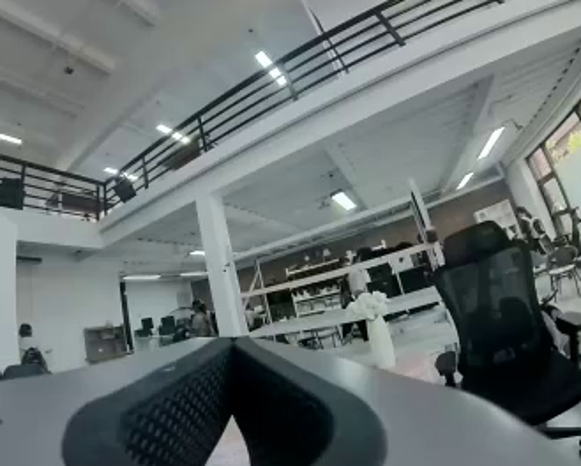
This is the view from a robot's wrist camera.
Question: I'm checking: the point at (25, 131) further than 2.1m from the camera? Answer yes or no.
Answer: yes

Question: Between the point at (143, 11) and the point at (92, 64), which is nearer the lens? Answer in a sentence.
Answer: Between the point at (92, 64) and the point at (143, 11), the one that comes first in depth is the point at (143, 11).

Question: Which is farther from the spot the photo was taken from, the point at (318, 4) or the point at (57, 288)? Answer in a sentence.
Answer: Of the point at (318, 4) and the point at (57, 288), the one with the larger depth is the point at (57, 288).

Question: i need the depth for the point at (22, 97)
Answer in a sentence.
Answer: Measured from the camera, the point at (22, 97) is 3.86m away.

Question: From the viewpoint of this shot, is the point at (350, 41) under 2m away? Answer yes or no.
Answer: no

